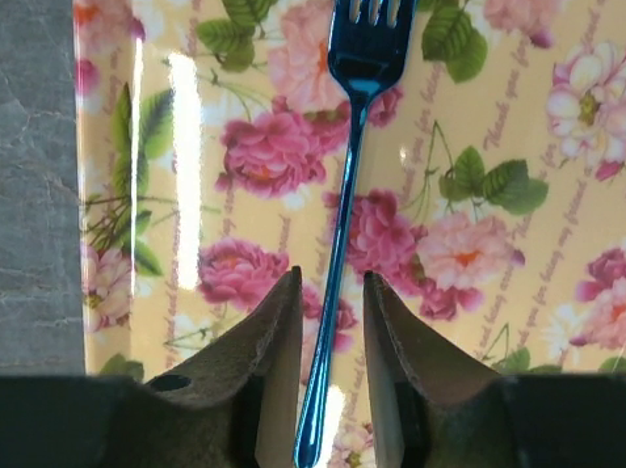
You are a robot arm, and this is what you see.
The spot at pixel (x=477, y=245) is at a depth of 7.0 in.
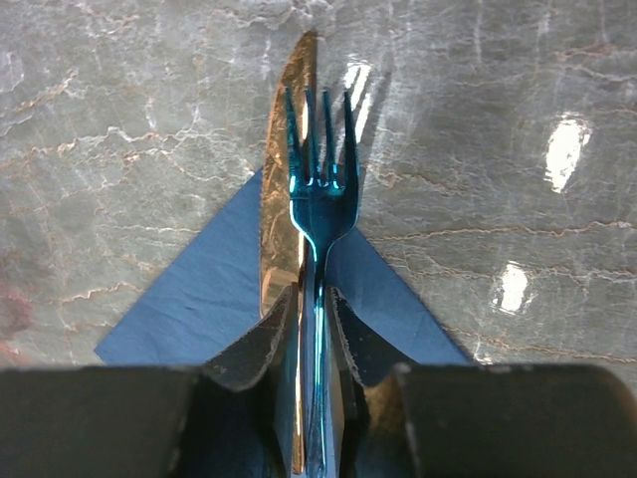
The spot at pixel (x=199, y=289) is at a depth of 7.2 in.
